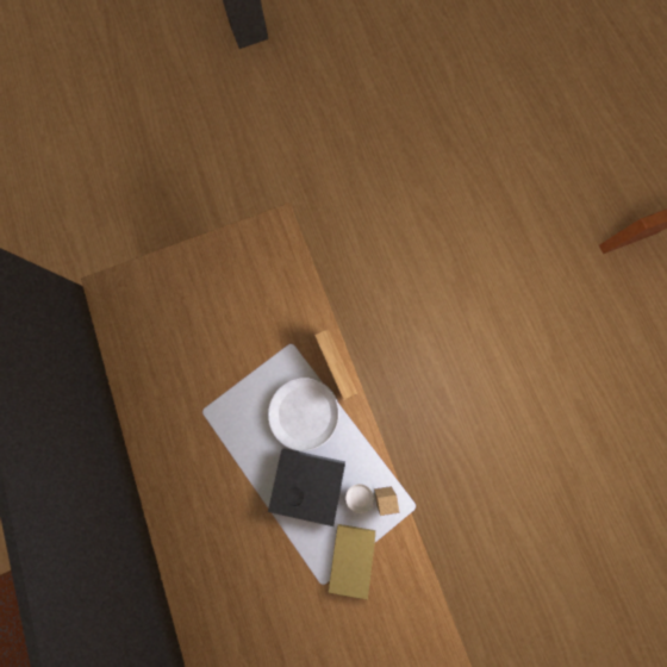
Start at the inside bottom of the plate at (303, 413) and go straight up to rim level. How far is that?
around 2.1cm

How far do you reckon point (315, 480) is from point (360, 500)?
around 14.7cm

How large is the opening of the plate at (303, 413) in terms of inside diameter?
around 20.1cm

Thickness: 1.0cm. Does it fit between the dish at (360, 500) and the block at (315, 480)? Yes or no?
yes

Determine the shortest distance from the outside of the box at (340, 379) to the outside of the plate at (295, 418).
around 1.8cm

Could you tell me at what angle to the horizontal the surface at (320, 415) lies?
around 0°

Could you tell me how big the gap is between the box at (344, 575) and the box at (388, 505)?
around 6.7cm

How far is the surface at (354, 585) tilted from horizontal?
around 0°

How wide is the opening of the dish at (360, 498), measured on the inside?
around 7.6cm

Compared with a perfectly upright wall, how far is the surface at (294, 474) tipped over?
around 90°

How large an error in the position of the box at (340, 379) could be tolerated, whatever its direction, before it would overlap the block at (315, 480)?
around 17.0cm

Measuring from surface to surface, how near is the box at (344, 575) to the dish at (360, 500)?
around 4.3cm

